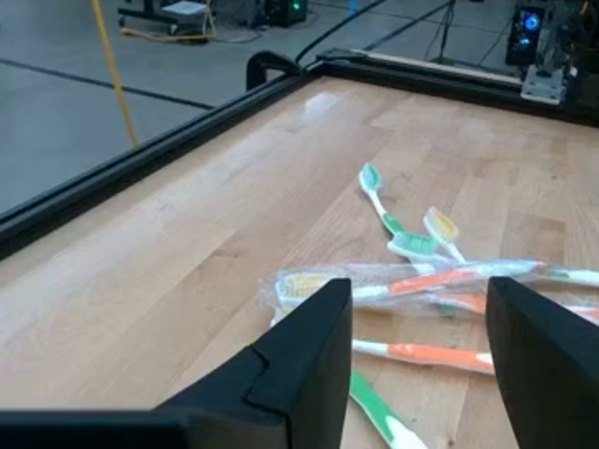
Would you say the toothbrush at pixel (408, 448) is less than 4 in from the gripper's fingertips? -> No.
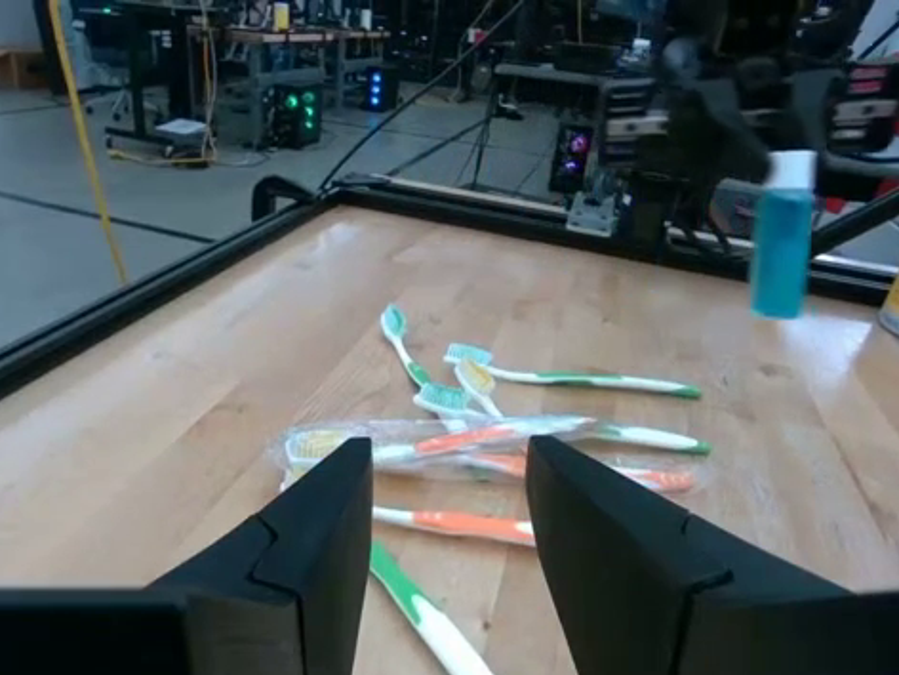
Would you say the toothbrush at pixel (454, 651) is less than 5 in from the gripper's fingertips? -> No.
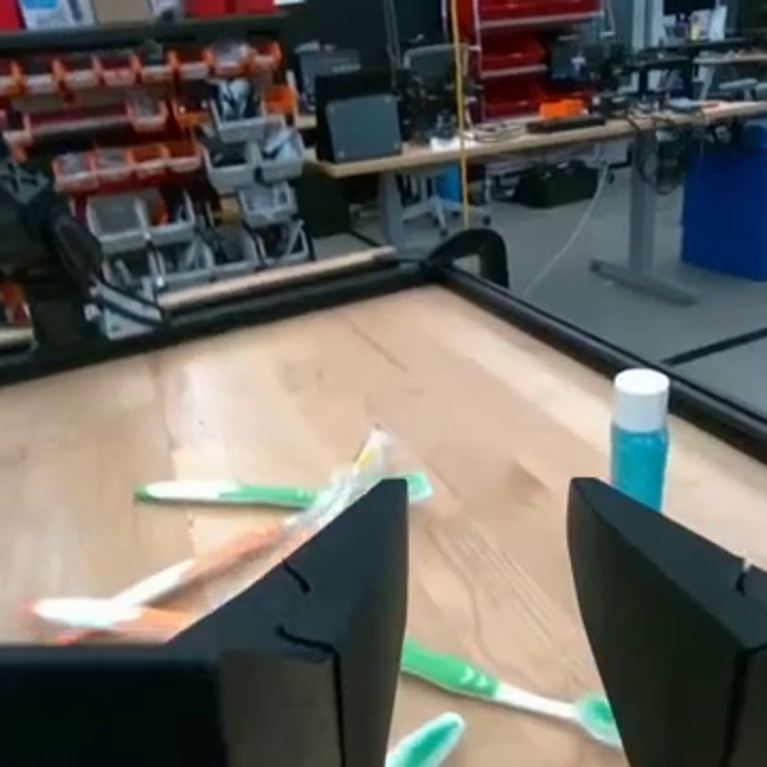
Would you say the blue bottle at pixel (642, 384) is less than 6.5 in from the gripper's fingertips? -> No.
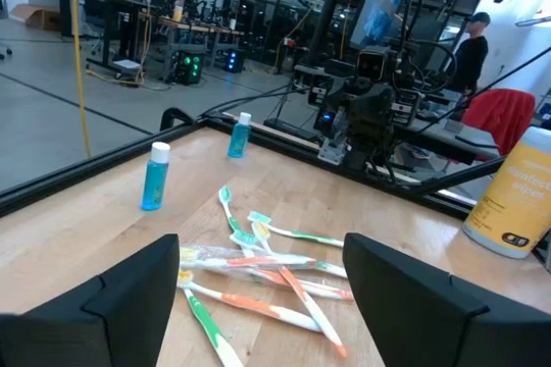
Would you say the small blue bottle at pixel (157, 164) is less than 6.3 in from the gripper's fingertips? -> No.
